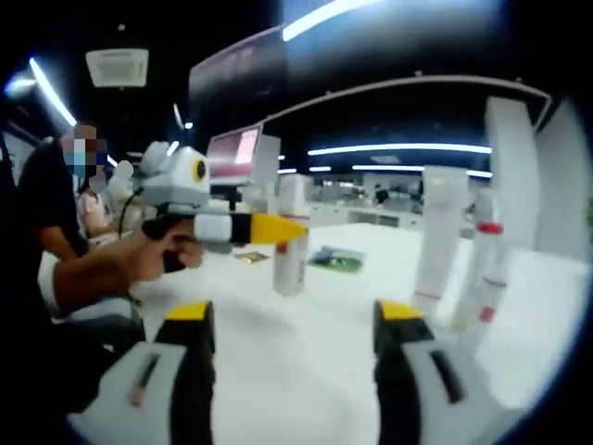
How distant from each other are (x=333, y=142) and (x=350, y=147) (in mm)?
514

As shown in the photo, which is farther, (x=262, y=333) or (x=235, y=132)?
(x=235, y=132)

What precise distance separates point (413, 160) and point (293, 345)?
18.729 ft

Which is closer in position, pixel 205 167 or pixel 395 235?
pixel 205 167

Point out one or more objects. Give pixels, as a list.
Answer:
- person [56, 222]

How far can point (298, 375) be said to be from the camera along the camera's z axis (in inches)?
4.70

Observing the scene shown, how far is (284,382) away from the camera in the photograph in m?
0.111

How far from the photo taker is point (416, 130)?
3341 mm

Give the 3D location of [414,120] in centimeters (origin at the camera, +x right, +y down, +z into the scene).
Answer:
(243.2, -200.1, 299.5)

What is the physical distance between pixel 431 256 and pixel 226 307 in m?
0.254

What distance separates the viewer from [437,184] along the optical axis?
175 mm

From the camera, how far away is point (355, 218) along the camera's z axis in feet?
9.381

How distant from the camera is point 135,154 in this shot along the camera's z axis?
4.104m

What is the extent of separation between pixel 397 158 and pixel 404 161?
214 mm

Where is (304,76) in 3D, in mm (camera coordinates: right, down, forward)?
(155, -2210, 2417)

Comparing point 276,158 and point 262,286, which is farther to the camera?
point 276,158

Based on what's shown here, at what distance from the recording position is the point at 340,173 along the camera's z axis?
5.392 metres

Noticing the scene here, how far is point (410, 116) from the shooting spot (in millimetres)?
2914
